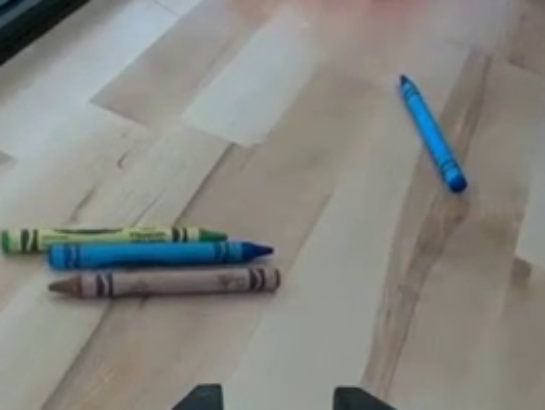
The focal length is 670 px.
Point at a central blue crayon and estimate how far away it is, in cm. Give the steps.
Pixel: (199, 253)
Edges: (48, 257), (271, 253)
Size in pixels = sqrt((271 - 48)^2 + (257 - 253)^2) = 223 px
True size: about 9.1 cm
Distance from the camera = focal length * true size / size in pixels = 670 * 9.1 / 223 = 27.3 cm
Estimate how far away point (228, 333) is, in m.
0.259
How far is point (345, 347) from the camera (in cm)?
26.2
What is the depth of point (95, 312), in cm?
25.6
